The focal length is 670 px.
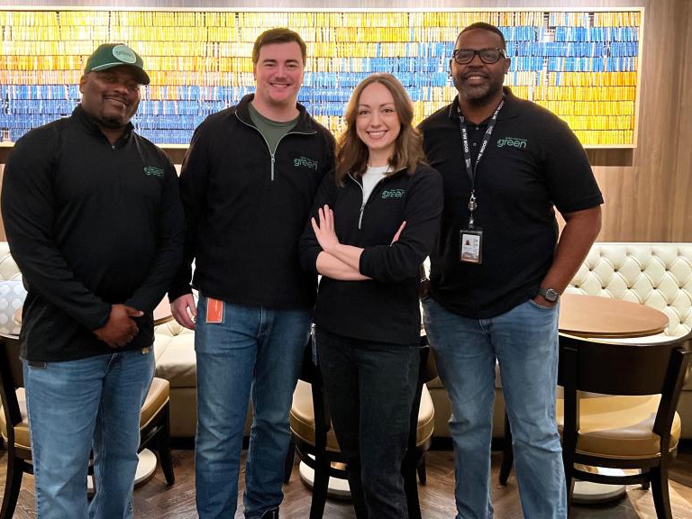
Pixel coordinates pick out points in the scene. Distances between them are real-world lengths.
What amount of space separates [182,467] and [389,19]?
2.95 meters

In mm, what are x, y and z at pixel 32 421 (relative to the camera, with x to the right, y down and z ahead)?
(-932, 482, 1944)

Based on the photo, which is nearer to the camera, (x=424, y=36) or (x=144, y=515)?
(x=144, y=515)

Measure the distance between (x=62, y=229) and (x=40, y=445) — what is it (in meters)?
0.64

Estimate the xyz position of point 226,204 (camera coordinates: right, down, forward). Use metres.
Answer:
(-0.40, -0.19, 2.22)

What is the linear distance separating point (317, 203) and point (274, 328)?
0.45 m

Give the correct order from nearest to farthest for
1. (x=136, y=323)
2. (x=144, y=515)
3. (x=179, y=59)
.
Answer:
(x=136, y=323)
(x=144, y=515)
(x=179, y=59)

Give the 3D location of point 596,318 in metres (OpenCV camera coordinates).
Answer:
(1.11, 0.26, 3.01)

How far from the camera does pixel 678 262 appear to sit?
4372 mm

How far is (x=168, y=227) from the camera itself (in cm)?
213

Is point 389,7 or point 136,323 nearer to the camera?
point 136,323

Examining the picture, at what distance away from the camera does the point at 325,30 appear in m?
4.25

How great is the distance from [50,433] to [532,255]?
1599mm

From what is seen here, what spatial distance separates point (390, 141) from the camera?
210 cm

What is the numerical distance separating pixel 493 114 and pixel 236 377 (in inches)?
48.7

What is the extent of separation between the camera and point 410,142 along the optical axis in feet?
6.92

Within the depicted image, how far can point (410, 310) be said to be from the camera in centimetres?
208

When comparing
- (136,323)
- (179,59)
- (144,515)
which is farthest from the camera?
(179,59)

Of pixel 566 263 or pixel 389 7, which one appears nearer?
pixel 566 263

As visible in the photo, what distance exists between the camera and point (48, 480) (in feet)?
6.34

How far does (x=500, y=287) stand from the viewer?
7.24 ft

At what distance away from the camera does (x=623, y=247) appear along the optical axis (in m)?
4.38

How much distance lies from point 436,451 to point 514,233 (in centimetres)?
182
